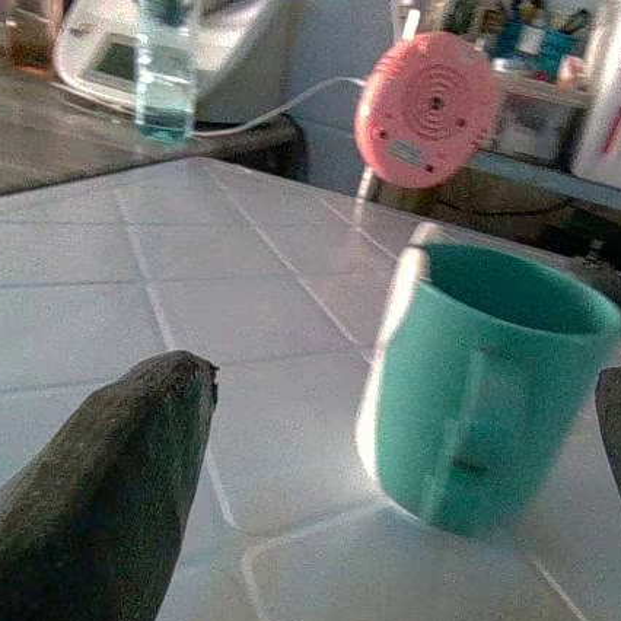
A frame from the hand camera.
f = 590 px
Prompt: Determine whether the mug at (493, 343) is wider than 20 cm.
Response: Nope.

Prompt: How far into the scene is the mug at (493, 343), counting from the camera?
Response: Around 17.6 cm.

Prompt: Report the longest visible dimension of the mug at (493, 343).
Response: Around 11.1 cm.

